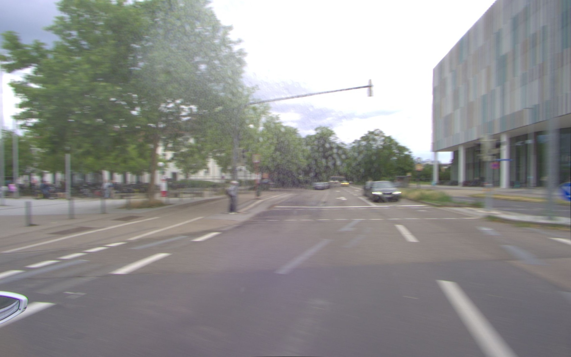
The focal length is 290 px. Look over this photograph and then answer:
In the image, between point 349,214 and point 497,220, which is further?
point 349,214

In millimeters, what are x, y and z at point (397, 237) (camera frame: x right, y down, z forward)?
(2973, 1377, 7794)

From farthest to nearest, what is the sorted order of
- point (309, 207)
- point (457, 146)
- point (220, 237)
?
point (457, 146)
point (309, 207)
point (220, 237)

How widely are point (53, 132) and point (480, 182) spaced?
59434 mm

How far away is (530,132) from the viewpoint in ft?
141

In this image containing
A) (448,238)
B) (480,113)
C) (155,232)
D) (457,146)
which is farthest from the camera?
(457,146)

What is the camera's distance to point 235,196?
48.2 ft

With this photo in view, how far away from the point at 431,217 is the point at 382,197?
27.7 ft

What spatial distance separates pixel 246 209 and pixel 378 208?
24.8 ft

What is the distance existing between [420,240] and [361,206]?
10.7 m

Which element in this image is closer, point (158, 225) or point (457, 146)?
point (158, 225)

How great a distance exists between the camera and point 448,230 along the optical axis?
880 cm

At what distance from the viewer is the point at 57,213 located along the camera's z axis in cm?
1409

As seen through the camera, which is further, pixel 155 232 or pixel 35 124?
pixel 35 124

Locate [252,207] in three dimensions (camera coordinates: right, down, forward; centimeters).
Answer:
(-203, 136, 1773)

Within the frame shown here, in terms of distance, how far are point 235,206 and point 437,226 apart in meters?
9.44

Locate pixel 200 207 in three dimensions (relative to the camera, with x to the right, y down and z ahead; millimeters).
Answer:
(-4881, 1274, 16668)

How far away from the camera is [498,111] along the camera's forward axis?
1743 inches

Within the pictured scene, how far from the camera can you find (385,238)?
7.70 metres

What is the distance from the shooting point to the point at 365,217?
42.0ft

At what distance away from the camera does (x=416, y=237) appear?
25.7ft

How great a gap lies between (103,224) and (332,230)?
8.19 metres

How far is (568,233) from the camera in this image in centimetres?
810
